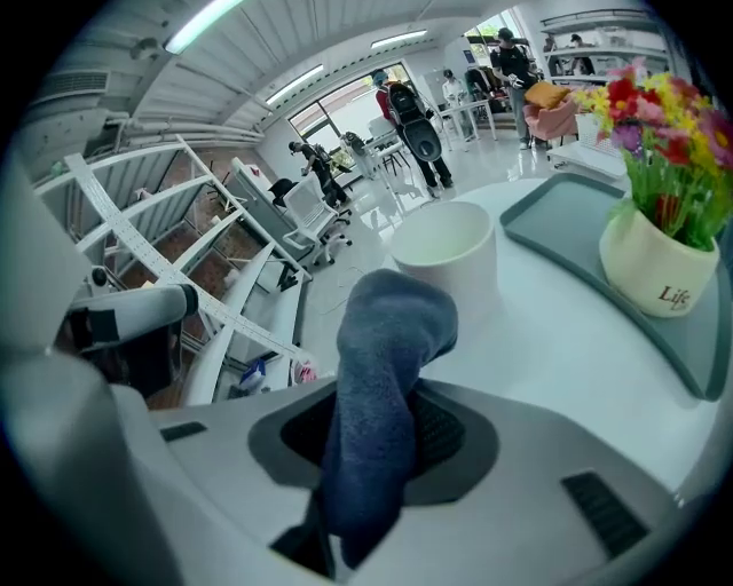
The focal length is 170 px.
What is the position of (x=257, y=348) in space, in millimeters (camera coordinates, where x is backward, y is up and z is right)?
(-1208, -469, -925)

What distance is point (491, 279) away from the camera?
123 millimetres

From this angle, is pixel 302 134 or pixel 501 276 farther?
pixel 302 134

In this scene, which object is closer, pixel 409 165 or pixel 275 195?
pixel 275 195

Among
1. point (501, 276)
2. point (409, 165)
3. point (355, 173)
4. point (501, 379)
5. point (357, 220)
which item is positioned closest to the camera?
point (501, 379)

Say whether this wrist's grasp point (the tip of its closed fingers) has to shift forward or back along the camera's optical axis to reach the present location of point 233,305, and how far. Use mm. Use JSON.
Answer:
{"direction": "forward", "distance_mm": 848}

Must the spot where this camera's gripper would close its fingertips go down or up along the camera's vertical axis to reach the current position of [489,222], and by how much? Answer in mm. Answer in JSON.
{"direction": "up", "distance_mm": 99}

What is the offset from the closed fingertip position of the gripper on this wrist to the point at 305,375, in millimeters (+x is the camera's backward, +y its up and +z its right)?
(-858, -475, -404)

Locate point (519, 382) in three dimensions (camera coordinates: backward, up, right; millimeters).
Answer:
(-102, -73, 116)

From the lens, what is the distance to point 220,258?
1458mm

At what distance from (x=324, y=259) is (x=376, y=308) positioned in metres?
2.015

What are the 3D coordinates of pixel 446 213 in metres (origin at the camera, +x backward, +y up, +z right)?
(-0.135, 0.066, 0.064)

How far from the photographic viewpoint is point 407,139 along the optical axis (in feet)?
4.605

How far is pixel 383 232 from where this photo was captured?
1722mm

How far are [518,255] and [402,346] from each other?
19.2 centimetres

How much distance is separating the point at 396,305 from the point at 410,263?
0.108 ft

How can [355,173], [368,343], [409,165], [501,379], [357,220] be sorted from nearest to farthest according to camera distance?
[368,343] → [501,379] → [357,220] → [409,165] → [355,173]

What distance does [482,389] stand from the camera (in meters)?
0.115

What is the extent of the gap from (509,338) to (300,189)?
1.714 metres

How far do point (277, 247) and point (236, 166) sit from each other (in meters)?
1.291

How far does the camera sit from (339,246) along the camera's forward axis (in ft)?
6.619

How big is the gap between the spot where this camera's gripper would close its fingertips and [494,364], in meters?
0.111

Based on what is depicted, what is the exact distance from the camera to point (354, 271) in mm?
1532

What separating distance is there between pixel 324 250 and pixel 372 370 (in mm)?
1946

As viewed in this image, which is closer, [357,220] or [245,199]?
[245,199]

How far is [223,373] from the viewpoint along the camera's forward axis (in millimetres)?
990

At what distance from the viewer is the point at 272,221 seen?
1.928 metres
